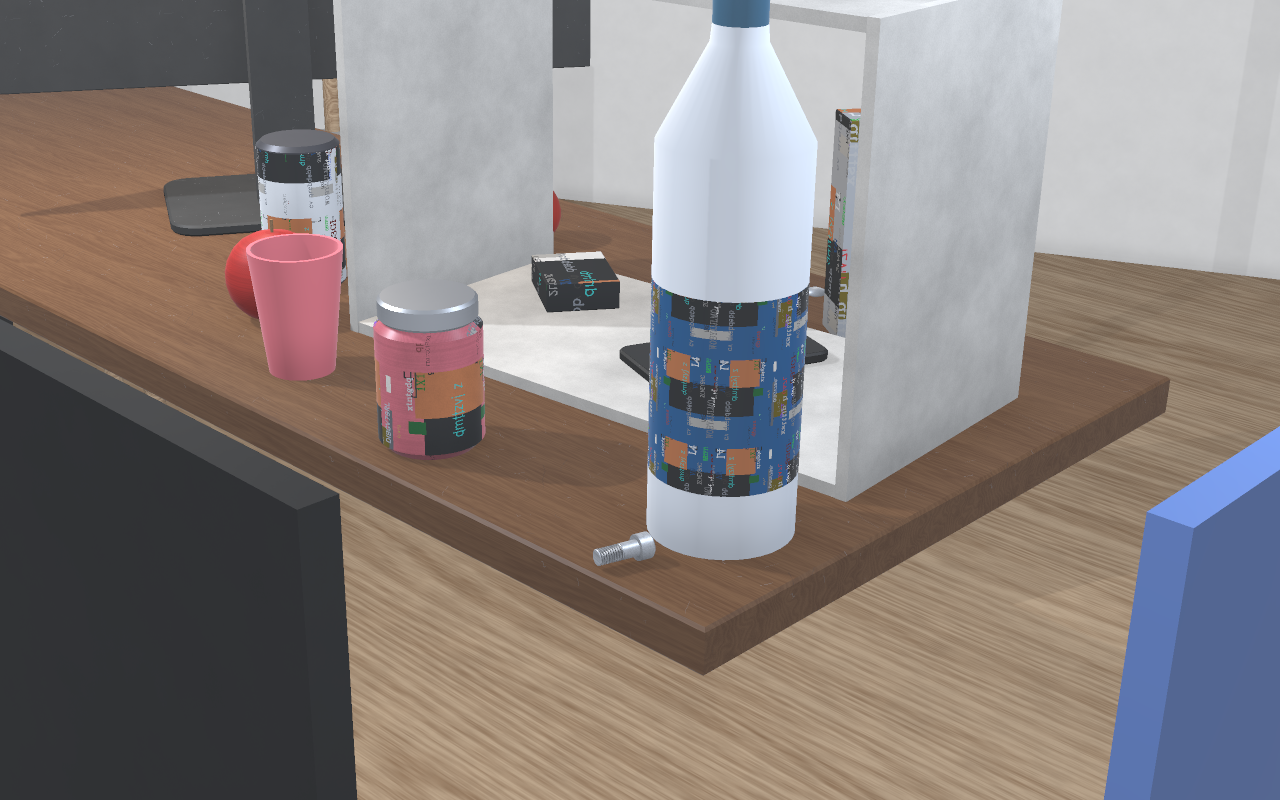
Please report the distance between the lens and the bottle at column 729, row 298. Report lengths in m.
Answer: 0.89
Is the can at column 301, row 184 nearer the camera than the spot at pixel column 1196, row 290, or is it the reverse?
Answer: can at column 301, row 184
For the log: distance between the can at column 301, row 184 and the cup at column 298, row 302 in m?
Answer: 0.19
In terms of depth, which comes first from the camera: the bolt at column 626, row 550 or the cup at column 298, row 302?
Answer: bolt
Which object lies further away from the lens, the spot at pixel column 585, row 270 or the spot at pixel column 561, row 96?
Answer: spot at pixel column 561, row 96
